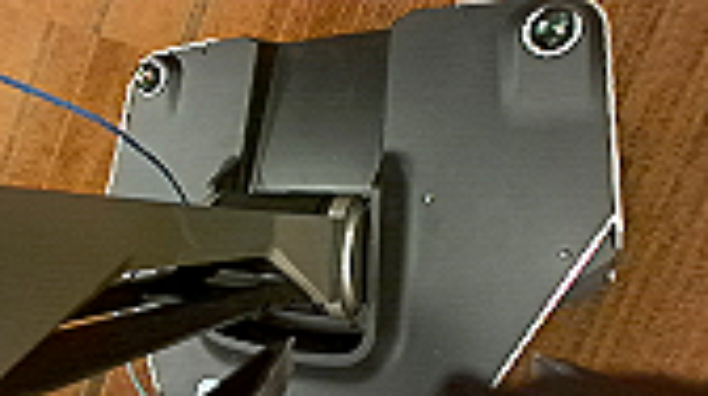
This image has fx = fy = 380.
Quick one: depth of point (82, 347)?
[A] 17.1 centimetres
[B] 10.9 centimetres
[A] 17.1 centimetres
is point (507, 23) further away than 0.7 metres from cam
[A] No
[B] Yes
[A] No
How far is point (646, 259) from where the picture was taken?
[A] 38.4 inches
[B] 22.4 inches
[B] 22.4 inches
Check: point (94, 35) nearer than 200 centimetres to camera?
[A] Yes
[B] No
[A] Yes
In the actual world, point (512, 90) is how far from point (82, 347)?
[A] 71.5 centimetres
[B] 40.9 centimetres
[B] 40.9 centimetres
